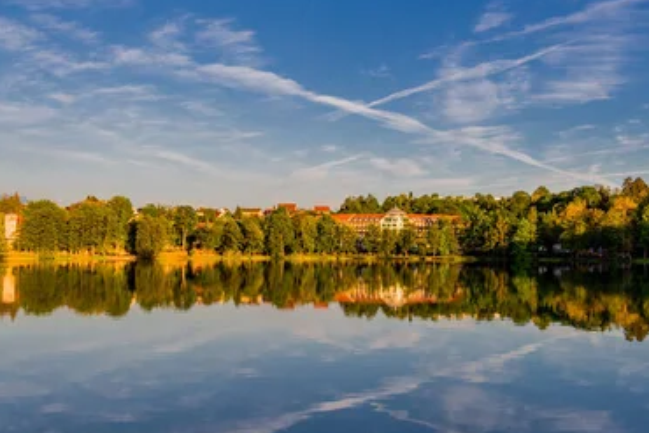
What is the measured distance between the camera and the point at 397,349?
20.0m

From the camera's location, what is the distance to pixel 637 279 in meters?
54.3

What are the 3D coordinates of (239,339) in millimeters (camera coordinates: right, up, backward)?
(-2493, -3661, -22302)

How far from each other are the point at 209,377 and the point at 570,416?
25.6 ft

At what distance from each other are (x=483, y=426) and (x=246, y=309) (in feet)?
67.2

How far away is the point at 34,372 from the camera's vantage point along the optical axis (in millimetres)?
17168

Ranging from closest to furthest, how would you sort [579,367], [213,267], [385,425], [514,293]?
[385,425]
[579,367]
[514,293]
[213,267]

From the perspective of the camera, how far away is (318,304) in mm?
34473

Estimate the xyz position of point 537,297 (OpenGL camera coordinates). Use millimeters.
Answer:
(11034, -4209, -37291)

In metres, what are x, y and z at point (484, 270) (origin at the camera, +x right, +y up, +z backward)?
(16.43, -5.62, -74.17)

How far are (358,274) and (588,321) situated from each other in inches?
1563

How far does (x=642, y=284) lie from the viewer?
47.3 meters

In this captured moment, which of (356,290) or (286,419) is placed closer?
(286,419)

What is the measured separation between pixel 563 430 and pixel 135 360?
36.2 feet

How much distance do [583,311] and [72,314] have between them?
20180 mm

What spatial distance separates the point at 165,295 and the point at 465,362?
943 inches

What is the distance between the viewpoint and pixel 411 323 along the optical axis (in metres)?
26.5

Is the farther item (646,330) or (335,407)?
(646,330)

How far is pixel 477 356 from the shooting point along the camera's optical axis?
1859 cm

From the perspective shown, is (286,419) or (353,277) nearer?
(286,419)

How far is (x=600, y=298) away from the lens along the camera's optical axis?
35843 mm

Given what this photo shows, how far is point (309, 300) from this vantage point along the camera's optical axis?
36.3 m

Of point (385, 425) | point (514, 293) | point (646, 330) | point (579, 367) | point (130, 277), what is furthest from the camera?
point (130, 277)
